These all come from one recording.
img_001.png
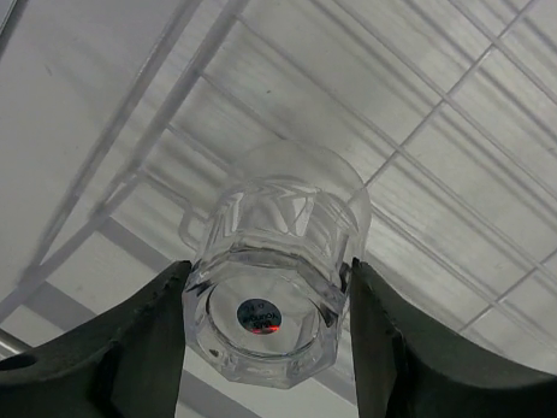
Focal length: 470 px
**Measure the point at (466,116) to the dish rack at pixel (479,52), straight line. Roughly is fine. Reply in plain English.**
Approximately 29 millimeters.

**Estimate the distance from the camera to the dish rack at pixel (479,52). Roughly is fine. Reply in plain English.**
Depth: 207 millimeters.

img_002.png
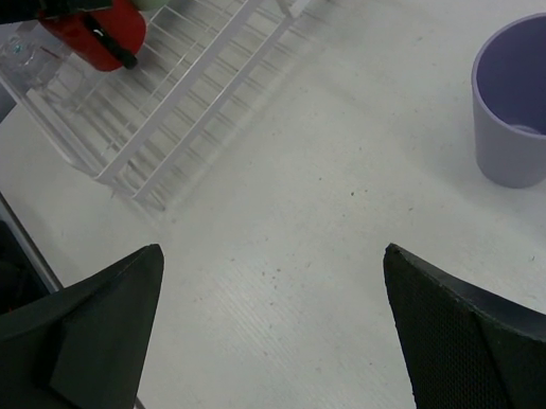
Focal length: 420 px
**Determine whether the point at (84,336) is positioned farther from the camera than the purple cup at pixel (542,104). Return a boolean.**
false

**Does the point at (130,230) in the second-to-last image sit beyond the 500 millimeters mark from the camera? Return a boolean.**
false

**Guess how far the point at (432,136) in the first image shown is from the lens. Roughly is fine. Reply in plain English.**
About 224 millimeters from the camera.

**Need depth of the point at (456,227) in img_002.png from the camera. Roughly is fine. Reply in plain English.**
Close to 356 millimeters.

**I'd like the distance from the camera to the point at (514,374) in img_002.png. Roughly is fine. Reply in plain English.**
Depth: 69 millimeters.

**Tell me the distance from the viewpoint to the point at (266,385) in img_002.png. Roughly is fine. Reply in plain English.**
The camera is 372 millimeters from the point at (266,385) in img_002.png.

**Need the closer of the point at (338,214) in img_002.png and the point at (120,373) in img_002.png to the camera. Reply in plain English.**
the point at (120,373) in img_002.png

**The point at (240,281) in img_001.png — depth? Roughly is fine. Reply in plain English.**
Roughly 130 millimeters from the viewpoint.

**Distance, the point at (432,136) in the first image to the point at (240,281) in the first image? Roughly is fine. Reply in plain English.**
Roughly 138 millimeters in a straight line.

